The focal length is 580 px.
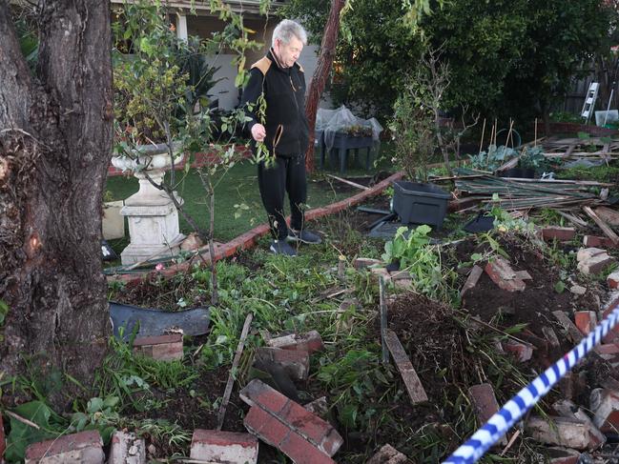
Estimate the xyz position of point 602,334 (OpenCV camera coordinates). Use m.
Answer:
(1.45, 0.51, 2.89)

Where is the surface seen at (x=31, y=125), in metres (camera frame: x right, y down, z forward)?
(-1.07, -0.41, 2.24)

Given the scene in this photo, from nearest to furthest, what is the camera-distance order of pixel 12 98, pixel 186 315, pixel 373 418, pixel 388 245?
pixel 12 98 < pixel 373 418 < pixel 186 315 < pixel 388 245

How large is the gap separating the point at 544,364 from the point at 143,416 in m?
2.03

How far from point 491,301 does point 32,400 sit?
8.30ft

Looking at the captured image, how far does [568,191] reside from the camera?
6246 millimetres

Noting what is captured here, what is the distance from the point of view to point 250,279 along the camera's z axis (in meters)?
4.14

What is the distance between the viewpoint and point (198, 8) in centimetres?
1173

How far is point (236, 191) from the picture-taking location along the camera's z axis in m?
7.88

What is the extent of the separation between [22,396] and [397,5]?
884 centimetres

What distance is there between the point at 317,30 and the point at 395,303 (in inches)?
346

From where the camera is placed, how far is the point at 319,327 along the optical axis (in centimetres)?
341

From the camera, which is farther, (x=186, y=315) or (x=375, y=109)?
(x=375, y=109)

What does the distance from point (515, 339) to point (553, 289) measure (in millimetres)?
1032

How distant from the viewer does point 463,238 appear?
15.6 feet

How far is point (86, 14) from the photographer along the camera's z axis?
2287 millimetres

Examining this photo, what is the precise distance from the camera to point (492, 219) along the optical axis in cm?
563

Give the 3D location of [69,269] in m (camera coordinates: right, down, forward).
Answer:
(-1.01, 0.16, 2.45)

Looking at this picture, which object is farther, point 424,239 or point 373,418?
point 424,239

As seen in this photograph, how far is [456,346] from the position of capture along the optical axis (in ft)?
9.30

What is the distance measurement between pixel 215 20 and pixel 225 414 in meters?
13.4

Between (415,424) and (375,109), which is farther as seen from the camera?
(375,109)

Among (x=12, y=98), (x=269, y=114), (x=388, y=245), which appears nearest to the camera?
(x=12, y=98)
